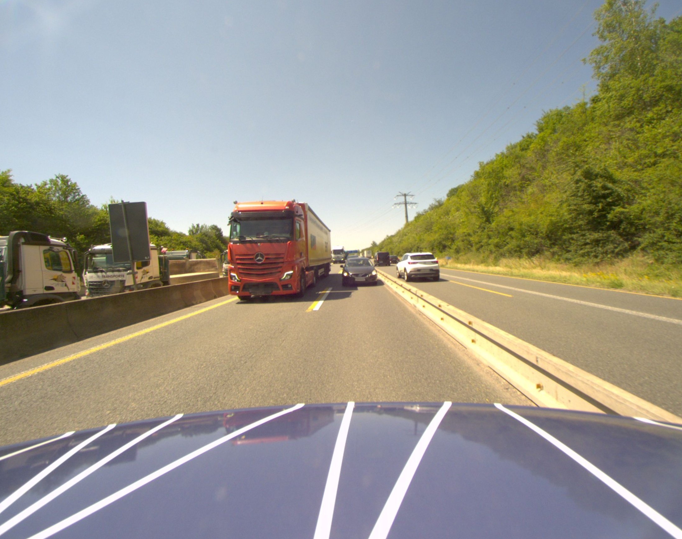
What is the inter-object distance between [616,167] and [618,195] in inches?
146

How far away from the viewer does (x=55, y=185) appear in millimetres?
33763

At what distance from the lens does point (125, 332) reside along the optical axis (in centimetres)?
736

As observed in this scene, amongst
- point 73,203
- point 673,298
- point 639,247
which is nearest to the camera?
point 673,298

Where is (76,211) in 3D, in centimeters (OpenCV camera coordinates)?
(-3049, -669, 3411)

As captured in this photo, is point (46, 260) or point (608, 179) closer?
point (46, 260)

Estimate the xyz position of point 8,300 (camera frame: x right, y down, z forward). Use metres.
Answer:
(-9.76, 0.90, 8.85)

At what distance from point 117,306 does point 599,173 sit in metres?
20.5

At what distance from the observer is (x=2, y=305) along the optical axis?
840 centimetres

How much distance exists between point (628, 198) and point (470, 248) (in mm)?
18557

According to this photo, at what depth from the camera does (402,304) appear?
9415 mm

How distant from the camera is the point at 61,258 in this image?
10.3 metres

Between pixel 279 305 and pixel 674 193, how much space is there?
53.3ft

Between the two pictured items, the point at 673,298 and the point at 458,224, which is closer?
the point at 673,298

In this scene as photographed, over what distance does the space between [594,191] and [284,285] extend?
1572 centimetres

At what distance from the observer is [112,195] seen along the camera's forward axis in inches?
1652

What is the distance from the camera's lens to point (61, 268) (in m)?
10.2

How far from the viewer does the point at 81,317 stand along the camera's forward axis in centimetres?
659

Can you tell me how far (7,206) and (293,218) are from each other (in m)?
34.2

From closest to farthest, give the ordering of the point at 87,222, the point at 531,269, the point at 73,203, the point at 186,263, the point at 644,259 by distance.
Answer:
the point at 644,259 → the point at 531,269 → the point at 186,263 → the point at 73,203 → the point at 87,222

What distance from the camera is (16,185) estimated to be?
31.8m

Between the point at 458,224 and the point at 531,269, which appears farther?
the point at 458,224

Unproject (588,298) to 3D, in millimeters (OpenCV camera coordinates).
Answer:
(8189, 933, 9157)
